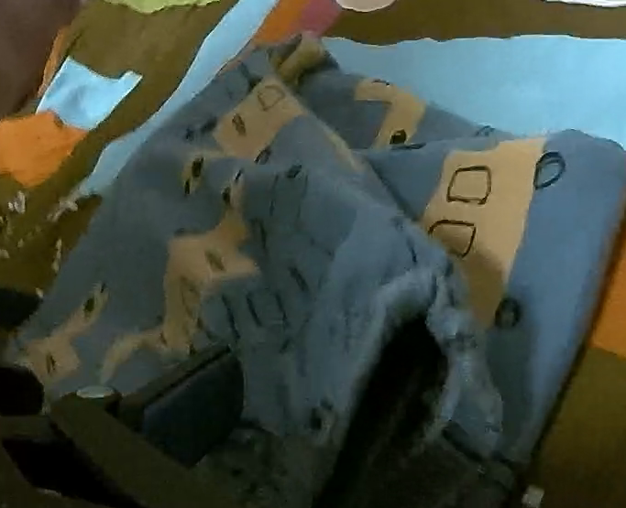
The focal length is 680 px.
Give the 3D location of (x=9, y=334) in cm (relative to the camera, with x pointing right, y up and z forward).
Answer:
(-15.1, -4.1, 31.2)

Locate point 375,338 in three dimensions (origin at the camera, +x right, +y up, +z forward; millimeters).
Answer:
(13, -18, 146)

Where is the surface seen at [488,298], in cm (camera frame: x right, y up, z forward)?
(4.4, -1.2, 16.8)

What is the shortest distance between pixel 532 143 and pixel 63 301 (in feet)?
0.652

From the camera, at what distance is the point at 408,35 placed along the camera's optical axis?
0.322m

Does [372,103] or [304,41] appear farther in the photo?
[304,41]

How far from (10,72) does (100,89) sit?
0.222 metres

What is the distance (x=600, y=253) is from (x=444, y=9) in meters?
0.208

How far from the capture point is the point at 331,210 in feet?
0.604

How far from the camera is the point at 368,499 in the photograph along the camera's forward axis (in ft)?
0.479

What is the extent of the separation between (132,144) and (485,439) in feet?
1.041

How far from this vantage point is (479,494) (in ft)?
0.452

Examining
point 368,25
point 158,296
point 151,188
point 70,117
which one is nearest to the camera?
point 158,296

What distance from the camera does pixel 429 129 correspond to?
0.240m

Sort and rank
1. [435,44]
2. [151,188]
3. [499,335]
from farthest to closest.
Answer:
1. [435,44]
2. [151,188]
3. [499,335]

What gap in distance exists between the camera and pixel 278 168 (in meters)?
0.214

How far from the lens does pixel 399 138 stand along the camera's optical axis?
0.814ft

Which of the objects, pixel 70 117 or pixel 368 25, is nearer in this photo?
pixel 368 25

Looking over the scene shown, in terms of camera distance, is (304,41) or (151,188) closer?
(151,188)

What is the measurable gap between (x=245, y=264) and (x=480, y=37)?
0.515 ft

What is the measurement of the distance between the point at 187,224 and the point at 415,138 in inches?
3.43

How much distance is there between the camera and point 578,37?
0.813 ft

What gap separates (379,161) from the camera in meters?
0.224
